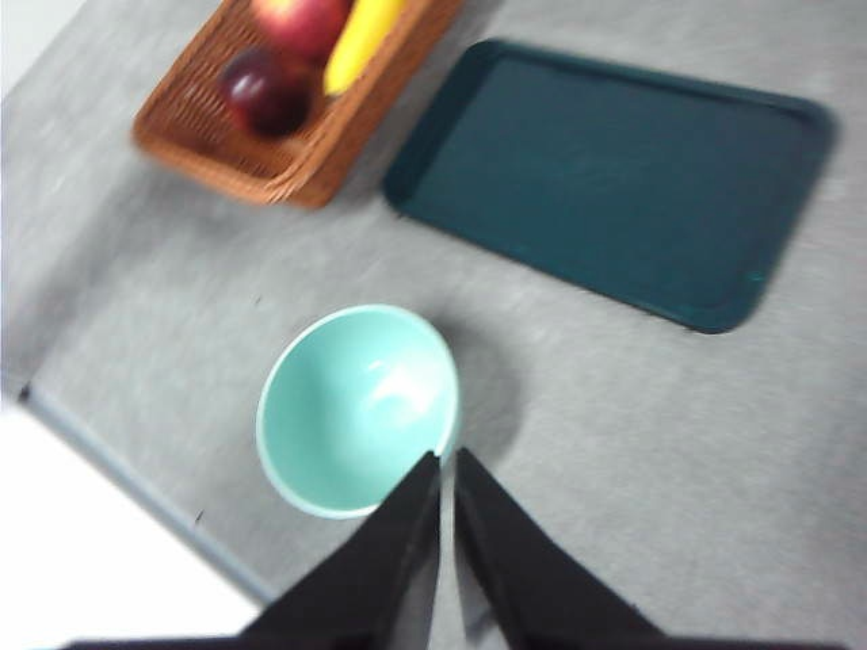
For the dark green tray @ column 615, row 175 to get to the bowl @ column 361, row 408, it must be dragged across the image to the left.
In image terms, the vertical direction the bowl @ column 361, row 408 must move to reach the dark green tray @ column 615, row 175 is up.
